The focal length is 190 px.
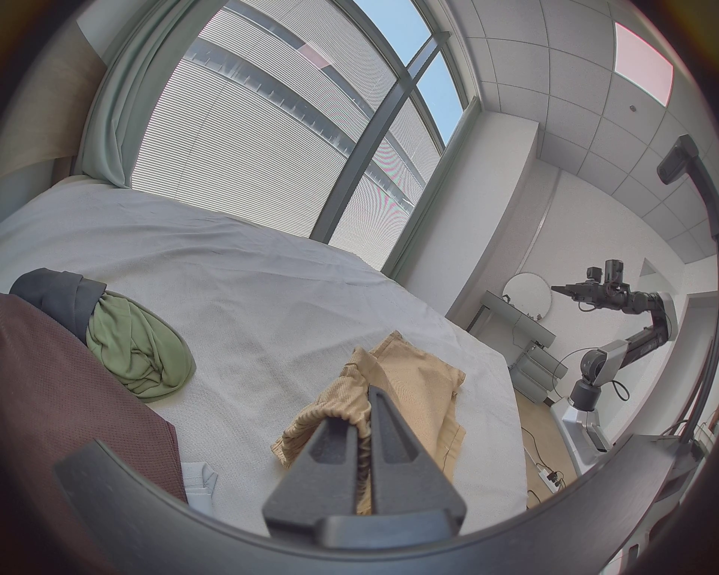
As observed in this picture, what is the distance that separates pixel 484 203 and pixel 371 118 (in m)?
1.434

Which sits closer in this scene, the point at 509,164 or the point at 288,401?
the point at 288,401

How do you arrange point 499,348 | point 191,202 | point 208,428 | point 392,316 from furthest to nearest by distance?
point 499,348 → point 191,202 → point 392,316 → point 208,428

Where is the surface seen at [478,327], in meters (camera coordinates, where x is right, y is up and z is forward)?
(1.580, -0.527, 2.290)

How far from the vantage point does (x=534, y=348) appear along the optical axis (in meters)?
1.681

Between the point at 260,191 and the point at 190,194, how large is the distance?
41.0 centimetres

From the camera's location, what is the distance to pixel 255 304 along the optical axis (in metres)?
0.348

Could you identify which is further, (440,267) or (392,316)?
(440,267)

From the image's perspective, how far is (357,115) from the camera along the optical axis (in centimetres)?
116.0

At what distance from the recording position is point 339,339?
0.391 meters

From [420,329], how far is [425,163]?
1956 mm

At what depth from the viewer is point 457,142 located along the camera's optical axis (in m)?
1.787

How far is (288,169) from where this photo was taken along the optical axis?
108.2 cm

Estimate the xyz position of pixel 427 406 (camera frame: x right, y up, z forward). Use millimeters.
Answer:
(102, -176, 251)

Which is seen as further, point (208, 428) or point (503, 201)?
point (503, 201)

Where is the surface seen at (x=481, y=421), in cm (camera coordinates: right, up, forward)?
(27.1, -29.6, 33.2)

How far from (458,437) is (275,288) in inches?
18.70

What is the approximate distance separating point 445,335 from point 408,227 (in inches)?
60.54

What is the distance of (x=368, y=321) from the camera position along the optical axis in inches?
21.31

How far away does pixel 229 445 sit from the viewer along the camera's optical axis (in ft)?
0.418

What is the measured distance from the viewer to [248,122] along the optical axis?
74.6cm

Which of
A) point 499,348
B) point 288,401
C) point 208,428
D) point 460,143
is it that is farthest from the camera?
point 499,348

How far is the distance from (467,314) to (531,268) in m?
1.058
